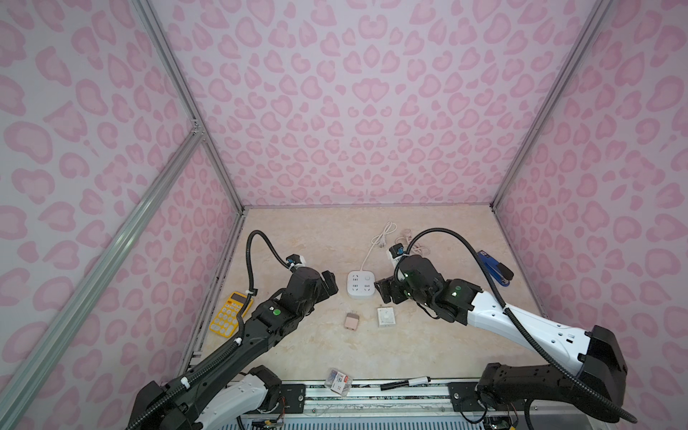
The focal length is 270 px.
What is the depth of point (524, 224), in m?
1.085
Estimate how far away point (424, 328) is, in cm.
87.9
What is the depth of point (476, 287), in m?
0.549
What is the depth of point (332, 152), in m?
1.060
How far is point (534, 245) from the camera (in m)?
1.024
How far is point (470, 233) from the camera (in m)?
1.143
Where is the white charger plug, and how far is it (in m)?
(386, 315), 0.876 m
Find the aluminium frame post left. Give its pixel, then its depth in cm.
(199, 127), 92.7 cm
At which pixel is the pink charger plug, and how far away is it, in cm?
(352, 319), 88.1 cm
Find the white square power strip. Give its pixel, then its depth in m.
(361, 284), 0.951 m
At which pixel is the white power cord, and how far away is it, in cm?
(377, 239), 109.4 cm
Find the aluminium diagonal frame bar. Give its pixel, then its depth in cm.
(195, 134), 91.4 cm
